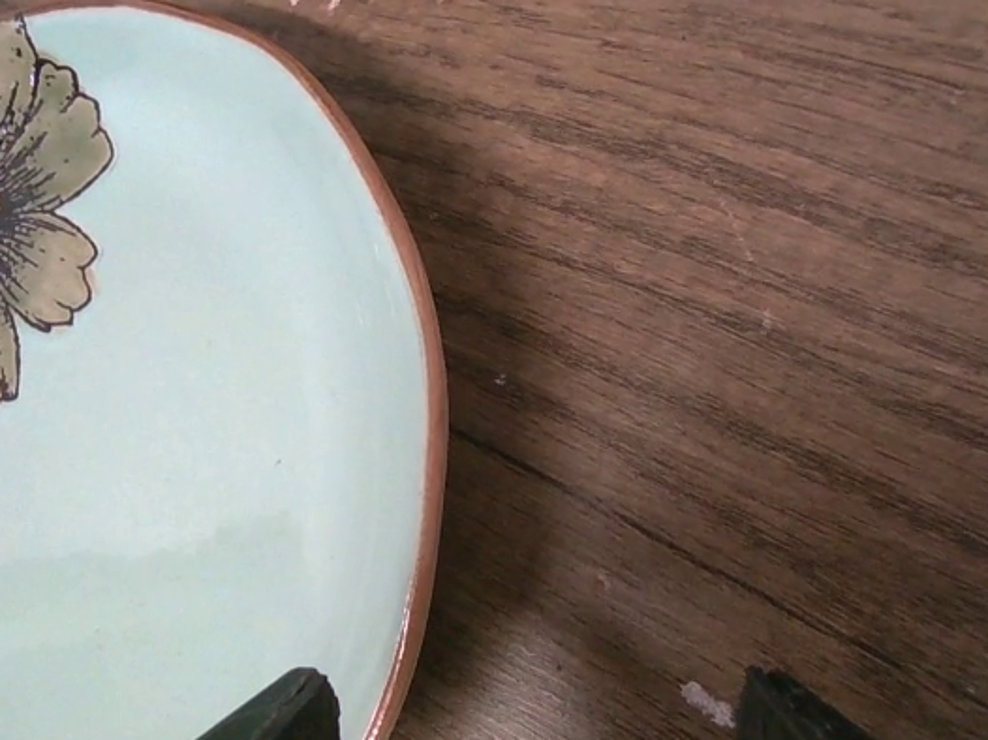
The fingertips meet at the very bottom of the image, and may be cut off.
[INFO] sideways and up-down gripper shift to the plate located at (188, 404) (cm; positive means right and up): (-7.2, 1.6)
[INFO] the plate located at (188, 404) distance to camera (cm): 15.1
